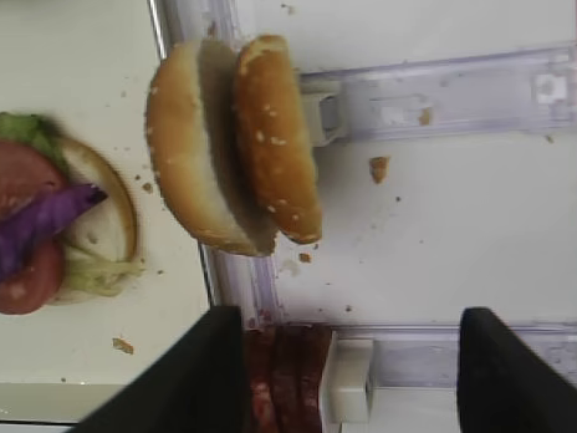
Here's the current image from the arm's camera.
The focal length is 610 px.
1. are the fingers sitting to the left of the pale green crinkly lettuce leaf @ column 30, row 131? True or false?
False
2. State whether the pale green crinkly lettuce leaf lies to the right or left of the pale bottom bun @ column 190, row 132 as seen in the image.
left
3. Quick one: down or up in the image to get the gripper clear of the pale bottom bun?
down
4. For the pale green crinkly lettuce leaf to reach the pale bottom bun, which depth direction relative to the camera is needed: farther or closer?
closer
